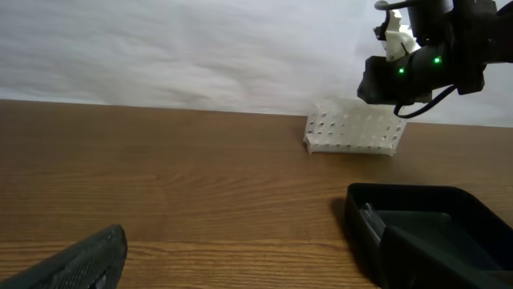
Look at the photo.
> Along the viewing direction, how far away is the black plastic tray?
Maybe 34.0 cm.
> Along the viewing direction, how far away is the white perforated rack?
About 48.0 cm from the camera.
